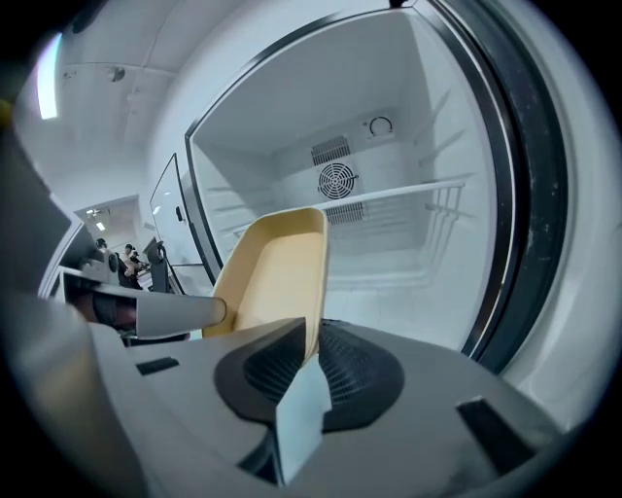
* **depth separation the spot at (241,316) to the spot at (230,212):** 0.114 m
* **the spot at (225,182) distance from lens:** 0.252 m
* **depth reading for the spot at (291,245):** 0.185 m
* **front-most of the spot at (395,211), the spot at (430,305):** The spot at (430,305)
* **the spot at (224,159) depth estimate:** 0.245 m
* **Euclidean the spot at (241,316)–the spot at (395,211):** 0.325 m
